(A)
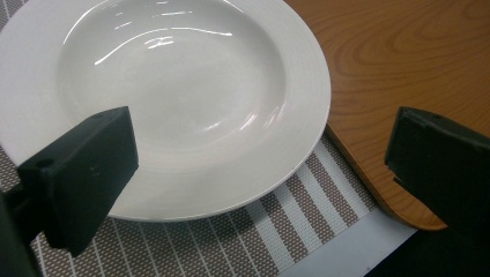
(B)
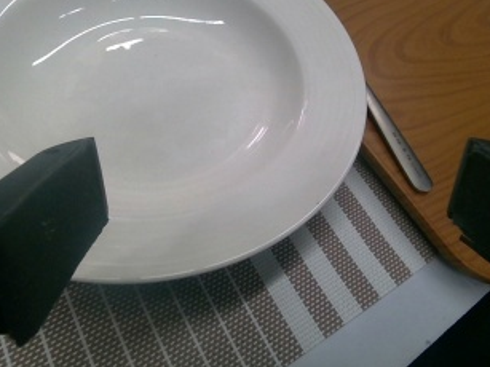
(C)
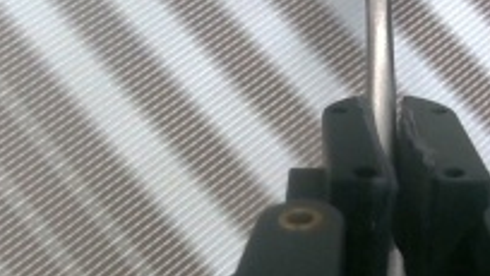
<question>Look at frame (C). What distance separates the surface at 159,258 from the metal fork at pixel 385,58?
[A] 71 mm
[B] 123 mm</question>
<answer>[A]</answer>
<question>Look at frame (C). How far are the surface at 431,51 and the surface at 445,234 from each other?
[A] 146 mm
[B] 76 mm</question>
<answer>[B]</answer>
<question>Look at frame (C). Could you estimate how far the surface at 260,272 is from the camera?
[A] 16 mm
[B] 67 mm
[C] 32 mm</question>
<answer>[B]</answer>
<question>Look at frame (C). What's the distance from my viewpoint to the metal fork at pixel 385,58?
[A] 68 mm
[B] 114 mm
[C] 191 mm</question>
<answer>[B]</answer>
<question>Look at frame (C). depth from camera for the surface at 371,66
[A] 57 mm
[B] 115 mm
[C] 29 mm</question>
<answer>[B]</answer>
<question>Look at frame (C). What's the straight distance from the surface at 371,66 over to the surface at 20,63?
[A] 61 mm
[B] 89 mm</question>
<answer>[B]</answer>
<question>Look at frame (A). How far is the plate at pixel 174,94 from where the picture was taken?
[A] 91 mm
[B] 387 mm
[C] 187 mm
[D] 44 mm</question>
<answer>[C]</answer>
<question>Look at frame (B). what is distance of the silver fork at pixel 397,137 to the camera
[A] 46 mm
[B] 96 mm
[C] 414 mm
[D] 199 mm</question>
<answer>[D]</answer>
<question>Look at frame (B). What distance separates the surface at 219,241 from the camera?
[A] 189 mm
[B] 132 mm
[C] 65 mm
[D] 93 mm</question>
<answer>[B]</answer>
